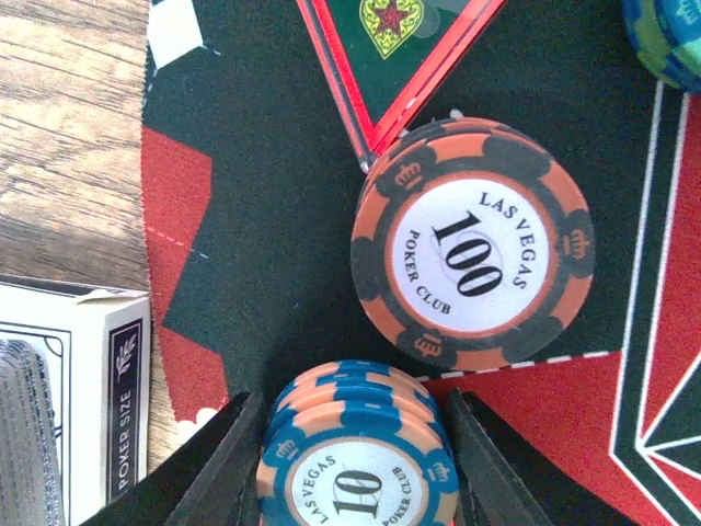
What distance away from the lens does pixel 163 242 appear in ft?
0.325

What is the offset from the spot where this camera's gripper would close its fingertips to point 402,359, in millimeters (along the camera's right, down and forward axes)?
(11, -13, 0)

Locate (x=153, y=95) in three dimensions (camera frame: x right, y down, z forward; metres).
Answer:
(-0.044, -0.037, 0.095)

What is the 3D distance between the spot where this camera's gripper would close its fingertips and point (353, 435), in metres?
0.017

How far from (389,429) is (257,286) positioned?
0.042 meters

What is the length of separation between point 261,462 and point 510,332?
0.053 meters

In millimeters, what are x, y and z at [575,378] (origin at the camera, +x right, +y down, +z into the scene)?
(49, 25, 92)

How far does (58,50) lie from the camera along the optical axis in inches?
3.87

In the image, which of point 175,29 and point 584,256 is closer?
point 584,256

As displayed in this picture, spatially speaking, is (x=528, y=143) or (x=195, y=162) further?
(x=195, y=162)

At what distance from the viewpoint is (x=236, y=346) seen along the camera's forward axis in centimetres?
10.0

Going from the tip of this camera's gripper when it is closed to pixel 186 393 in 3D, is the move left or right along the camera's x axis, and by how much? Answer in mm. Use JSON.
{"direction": "left", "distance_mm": 41}

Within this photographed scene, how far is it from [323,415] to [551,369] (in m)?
0.051

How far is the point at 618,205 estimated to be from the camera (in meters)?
0.086

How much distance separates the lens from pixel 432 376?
9.6cm

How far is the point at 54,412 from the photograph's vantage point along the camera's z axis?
0.086m

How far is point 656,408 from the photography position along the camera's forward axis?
0.091 m

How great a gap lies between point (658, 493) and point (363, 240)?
0.289 feet

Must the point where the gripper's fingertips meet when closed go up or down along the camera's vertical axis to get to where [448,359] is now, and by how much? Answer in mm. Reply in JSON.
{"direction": "up", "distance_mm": 18}

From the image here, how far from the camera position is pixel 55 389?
0.085 m

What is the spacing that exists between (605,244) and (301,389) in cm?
6.9

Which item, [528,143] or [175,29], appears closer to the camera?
[528,143]

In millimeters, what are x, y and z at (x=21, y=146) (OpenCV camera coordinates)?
(-79, -28, 103)

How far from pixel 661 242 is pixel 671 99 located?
28 mm

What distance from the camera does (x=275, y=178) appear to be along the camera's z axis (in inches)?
3.69
